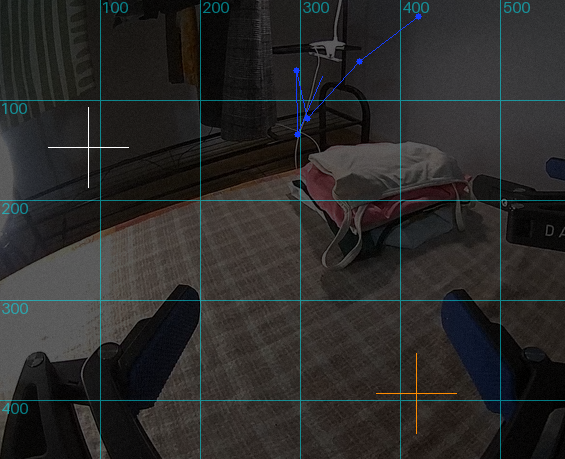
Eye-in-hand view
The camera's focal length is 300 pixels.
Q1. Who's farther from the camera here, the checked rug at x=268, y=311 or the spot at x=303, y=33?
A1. the spot at x=303, y=33

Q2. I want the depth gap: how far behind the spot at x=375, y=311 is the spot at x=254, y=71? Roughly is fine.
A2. approx. 32 centimetres

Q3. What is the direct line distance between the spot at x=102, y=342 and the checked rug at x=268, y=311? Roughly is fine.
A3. approx. 22 centimetres

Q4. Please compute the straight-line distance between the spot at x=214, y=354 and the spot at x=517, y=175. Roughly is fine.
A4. approx. 110 centimetres

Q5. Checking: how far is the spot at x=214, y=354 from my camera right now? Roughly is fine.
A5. approx. 29 centimetres

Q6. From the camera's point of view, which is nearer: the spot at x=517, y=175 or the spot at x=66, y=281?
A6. the spot at x=66, y=281

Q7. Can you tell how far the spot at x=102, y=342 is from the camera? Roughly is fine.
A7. approx. 30 centimetres

